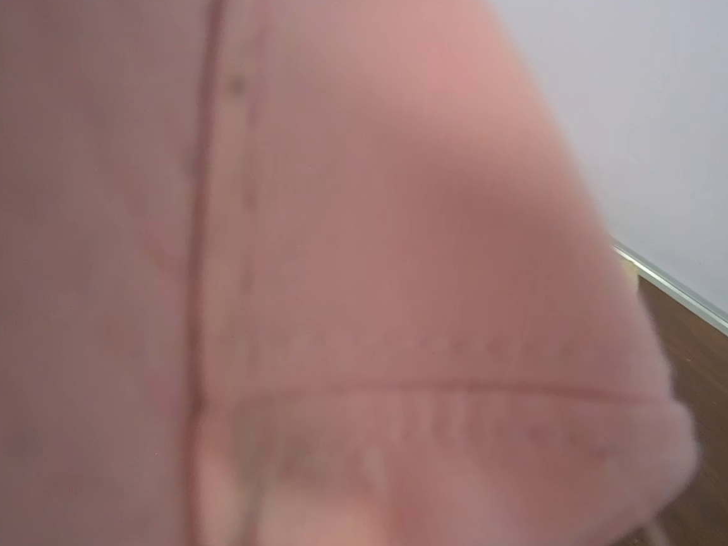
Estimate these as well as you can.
1. i need the depth for pixel x=270, y=530
Give it in centimetres. Answer in JSON.
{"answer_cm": 7.1}
2. Looking at this photo, is pixel x=719, y=474 farther from the camera than pixel x=677, y=224? Answer in JSON.
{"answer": false}
3. Judging by depth only, is pixel x=687, y=530 nearer to the viewer than pixel x=648, y=173? Answer in JSON.
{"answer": true}
